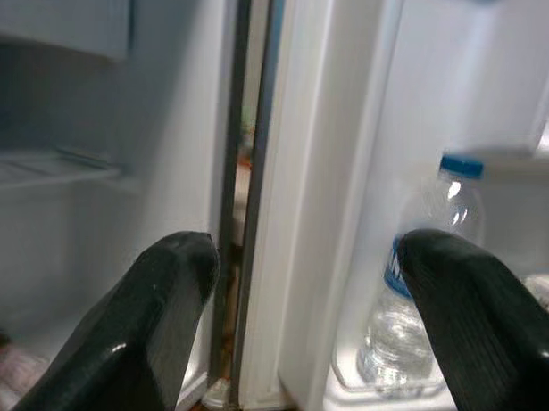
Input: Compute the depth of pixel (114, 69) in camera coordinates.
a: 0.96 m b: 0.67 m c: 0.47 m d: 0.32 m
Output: d: 0.32 m
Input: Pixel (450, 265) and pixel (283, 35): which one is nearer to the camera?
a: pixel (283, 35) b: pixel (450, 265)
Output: b: pixel (450, 265)
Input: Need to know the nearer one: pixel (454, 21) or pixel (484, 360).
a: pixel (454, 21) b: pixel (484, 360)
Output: b: pixel (484, 360)
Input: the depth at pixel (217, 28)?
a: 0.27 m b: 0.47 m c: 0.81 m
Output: a: 0.27 m
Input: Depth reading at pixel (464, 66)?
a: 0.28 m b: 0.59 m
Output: a: 0.28 m
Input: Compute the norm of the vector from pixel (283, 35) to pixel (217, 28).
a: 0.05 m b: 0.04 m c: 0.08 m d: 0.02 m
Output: a: 0.05 m
